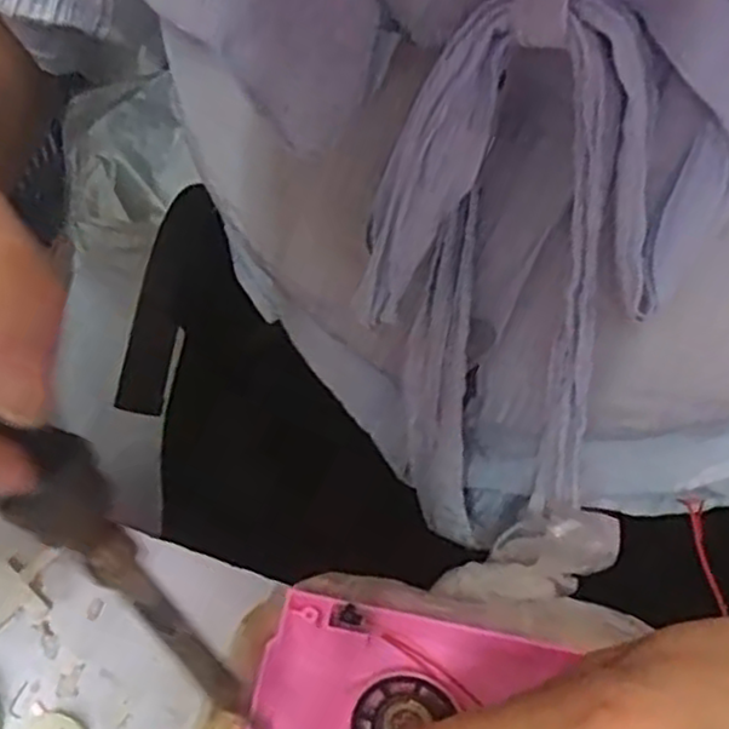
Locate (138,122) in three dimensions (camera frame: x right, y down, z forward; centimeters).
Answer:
(-22.8, -23.7, 82.7)

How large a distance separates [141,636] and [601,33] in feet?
0.692

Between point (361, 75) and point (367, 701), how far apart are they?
0.164 m

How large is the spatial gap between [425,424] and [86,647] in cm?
13.6

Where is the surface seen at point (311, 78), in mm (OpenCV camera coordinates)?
(-15, -73, 222)

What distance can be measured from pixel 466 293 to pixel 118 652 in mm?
157

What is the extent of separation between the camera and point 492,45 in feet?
0.659

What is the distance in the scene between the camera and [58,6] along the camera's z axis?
29.5cm

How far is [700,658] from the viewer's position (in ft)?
0.522

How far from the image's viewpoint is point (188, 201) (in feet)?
1.429

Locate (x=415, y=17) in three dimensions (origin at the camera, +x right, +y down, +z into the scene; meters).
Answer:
(0.011, -0.084, 0.218)

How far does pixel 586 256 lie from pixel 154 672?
178 millimetres

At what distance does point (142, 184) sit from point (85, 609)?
65.4 centimetres

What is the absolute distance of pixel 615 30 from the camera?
0.193 meters

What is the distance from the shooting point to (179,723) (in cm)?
24.2

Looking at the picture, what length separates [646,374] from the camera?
25.8 centimetres

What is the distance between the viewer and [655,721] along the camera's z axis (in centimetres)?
14.6

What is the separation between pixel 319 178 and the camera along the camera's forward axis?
25.0 centimetres
